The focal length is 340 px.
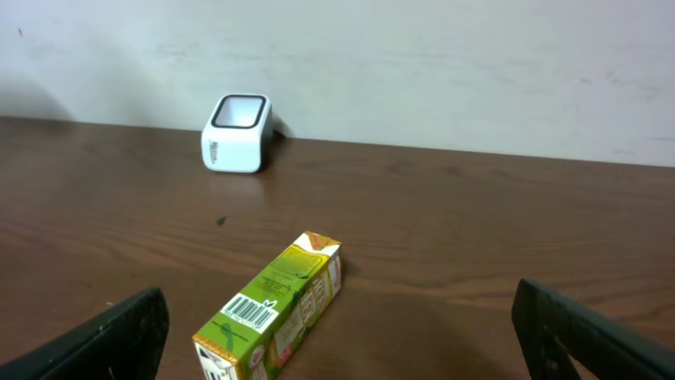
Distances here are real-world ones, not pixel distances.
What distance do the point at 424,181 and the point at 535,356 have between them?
0.42m

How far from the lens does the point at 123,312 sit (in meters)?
0.08

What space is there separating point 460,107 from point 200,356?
0.49 metres

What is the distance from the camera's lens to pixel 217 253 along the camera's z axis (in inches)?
14.10

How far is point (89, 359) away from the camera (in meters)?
0.07

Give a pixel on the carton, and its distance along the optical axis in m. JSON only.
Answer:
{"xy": [272, 311], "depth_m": 0.228}

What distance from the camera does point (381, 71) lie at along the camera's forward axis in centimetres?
53.7

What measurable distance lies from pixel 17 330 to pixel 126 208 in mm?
175

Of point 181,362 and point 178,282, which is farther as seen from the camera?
point 178,282

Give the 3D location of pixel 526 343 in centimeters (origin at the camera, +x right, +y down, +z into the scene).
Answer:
(5.0, 4.0, 8.9)

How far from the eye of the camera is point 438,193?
18.26 inches

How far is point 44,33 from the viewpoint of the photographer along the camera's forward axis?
0.61 m

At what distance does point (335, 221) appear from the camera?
1.345 feet

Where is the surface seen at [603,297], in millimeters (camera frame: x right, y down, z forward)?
(249, 100, 313)

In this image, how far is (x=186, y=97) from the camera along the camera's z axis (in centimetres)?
62.1

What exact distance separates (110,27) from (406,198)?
0.57 metres

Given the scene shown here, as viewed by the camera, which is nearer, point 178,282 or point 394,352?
point 394,352

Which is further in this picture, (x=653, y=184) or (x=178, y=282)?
(x=653, y=184)
